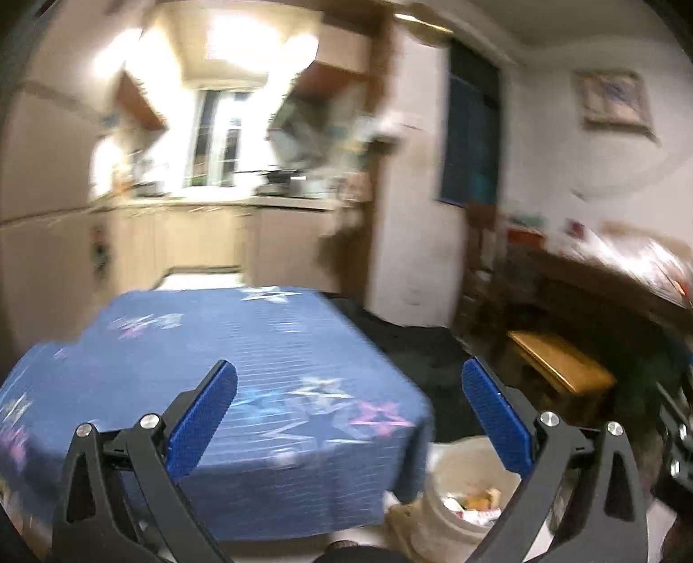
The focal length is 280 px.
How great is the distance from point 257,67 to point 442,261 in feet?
9.263

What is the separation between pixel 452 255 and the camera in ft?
5.342

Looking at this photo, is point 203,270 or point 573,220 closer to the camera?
point 573,220

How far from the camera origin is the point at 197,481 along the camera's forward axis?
7.46 inches

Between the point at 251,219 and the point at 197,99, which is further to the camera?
the point at 197,99

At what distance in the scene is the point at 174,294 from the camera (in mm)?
627

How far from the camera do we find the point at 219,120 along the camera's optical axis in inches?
106.99

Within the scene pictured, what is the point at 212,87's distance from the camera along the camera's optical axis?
8.103ft

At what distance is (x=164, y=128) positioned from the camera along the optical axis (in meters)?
2.356

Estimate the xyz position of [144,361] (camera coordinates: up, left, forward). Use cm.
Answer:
(-12.3, 31.7, 33.2)

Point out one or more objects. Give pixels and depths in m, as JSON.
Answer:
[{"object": "bench", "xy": [563, 361], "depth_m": 0.602}]

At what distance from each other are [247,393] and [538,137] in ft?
8.096

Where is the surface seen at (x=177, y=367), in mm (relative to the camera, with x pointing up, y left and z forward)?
(-128, 255, 342)

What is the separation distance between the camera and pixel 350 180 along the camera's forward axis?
52.37 inches

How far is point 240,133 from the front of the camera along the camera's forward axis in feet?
9.474

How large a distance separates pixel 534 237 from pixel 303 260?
5.070 ft

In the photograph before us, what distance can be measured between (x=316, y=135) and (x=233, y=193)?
1.584m

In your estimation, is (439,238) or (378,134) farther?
(439,238)
